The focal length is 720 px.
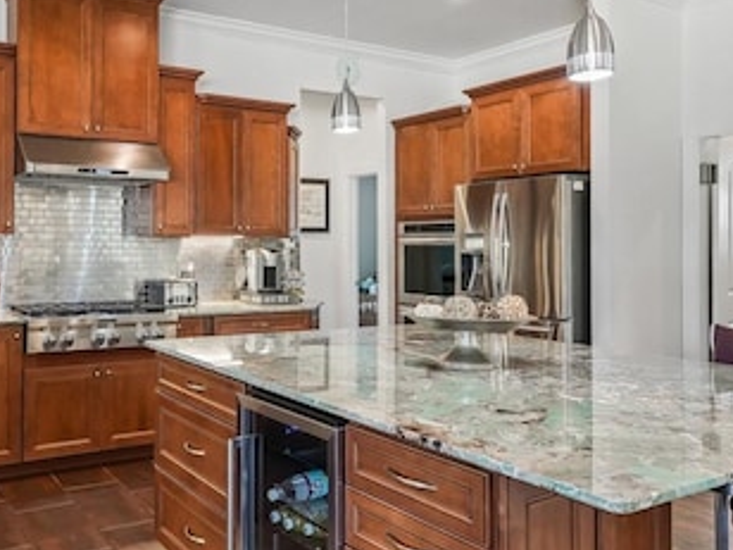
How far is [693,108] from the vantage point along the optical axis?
5.13 m

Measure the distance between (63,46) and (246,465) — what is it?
2.97 m

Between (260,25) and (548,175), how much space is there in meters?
2.35

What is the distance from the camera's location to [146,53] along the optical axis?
14.2 feet

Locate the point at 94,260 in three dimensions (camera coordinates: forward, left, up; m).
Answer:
(4.57, 1.83, 0.10)

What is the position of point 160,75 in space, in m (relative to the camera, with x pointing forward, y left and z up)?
(4.47, 1.35, 1.32)

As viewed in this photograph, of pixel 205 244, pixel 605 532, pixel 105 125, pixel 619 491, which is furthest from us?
pixel 205 244

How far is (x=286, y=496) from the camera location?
2315mm

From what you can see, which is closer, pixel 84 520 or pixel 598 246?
pixel 84 520

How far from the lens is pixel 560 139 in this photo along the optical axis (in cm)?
493

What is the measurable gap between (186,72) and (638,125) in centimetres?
290

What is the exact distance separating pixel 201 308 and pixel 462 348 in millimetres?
2482

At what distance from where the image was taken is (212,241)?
5206 mm

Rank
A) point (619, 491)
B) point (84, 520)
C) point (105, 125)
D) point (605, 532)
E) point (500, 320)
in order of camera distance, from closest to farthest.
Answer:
point (619, 491), point (605, 532), point (500, 320), point (84, 520), point (105, 125)

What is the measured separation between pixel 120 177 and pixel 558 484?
11.4 feet

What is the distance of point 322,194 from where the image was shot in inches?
295

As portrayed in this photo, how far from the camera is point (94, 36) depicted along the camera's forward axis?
4092 millimetres

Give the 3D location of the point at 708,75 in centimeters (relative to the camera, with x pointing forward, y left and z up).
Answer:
(505, -213, 131)

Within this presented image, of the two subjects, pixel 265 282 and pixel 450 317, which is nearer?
pixel 450 317

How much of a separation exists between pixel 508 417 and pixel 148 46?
3517mm

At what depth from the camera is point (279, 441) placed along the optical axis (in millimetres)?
2337

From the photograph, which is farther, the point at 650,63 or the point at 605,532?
the point at 650,63

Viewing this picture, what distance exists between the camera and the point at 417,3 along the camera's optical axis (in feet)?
16.6
